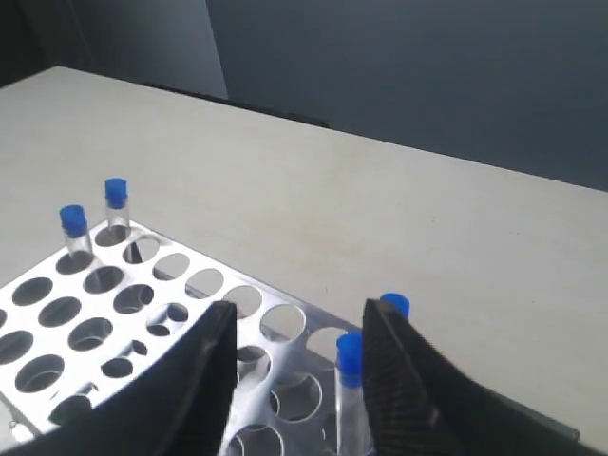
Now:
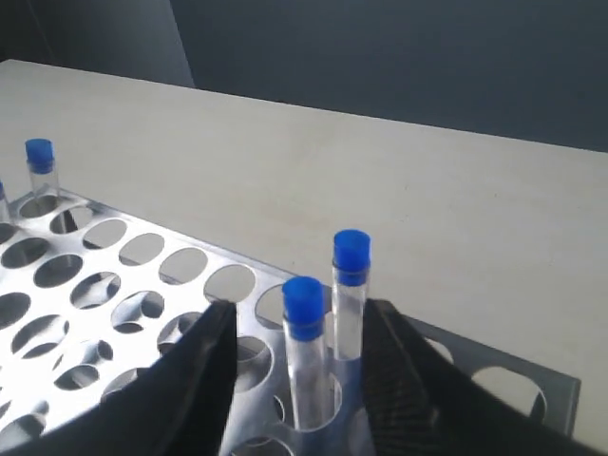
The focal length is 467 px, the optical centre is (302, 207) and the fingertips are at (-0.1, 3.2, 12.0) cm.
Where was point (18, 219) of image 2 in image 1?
[94, 247]
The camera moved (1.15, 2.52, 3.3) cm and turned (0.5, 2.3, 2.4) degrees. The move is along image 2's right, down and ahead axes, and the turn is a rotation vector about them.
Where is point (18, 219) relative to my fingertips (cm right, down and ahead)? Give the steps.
Match in image 1: (94, 247)
Lens distortion: small
Without the rotation = (94, 247) rotated by (-0.5, -2.3, -2.4) degrees = (73, 261)
Disparity in x = 73 - 18 = 55 px
Pixels from centre = 73 - 302 = -229 px
Depth = (focal length · move right - pixels from centre · move ahead) / disparity = (467 · 1.15 - (-229) · 3.3) / 55 = (537.05 - (-755.7)) / 55 = 1292.75 / 55 = 23.5 cm
Right of the camera ≈ -14.1 cm
Down from the camera ≈ 0.6 cm
Offset = (right, down, depth) - fingertips = (-14.1, 0.6, 23.5) - (-0.1, 3.2, 12.0) = (-14.0, -2.6, 11.5) cm
Between the fingers? no
